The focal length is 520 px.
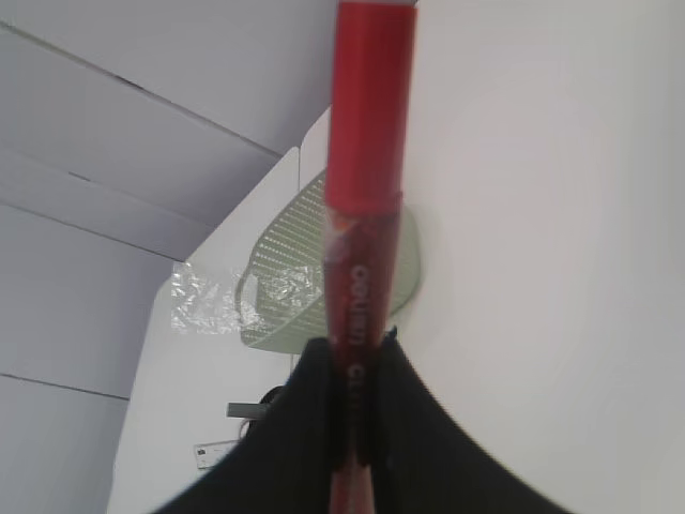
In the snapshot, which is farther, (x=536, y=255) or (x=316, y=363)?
(x=536, y=255)

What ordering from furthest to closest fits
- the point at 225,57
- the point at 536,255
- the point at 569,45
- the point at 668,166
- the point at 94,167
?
the point at 94,167 → the point at 225,57 → the point at 569,45 → the point at 536,255 → the point at 668,166

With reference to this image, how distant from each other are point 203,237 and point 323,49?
59.7cm

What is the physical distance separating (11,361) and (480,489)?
3.893ft

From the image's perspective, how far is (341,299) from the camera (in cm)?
9.6

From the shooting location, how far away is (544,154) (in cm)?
43.4

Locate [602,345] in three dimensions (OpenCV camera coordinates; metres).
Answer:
(0.165, 0.067, 0.338)

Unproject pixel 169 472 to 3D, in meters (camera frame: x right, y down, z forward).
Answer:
(-0.264, 0.355, 0.809)

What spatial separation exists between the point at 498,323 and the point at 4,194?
3.510 feet

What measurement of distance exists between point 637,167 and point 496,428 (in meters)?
0.21

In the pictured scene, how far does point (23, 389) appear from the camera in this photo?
3.359 ft

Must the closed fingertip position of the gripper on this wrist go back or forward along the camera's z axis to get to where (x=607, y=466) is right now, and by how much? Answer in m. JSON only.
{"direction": "forward", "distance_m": 0.189}

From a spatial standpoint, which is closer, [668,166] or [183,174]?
[668,166]

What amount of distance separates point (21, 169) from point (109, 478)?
63.1 cm

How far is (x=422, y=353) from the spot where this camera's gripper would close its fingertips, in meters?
0.36

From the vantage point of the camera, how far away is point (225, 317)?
1.897ft

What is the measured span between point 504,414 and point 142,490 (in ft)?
2.35

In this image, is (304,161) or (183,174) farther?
(183,174)

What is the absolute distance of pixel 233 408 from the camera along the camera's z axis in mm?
439

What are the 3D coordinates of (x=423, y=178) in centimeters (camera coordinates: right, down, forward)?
(8.5, -6.5, 55.9)

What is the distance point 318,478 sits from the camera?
0.233ft

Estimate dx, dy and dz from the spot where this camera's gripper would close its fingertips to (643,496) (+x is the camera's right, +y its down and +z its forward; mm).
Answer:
(161, 104, 169)

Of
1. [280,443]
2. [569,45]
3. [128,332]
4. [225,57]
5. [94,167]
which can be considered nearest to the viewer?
[280,443]

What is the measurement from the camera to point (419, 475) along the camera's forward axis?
0.07 metres

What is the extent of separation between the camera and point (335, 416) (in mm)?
102

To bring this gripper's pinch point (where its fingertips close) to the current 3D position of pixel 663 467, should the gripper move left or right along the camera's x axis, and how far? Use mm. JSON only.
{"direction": "right", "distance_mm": 170}

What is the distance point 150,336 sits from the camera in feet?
3.81
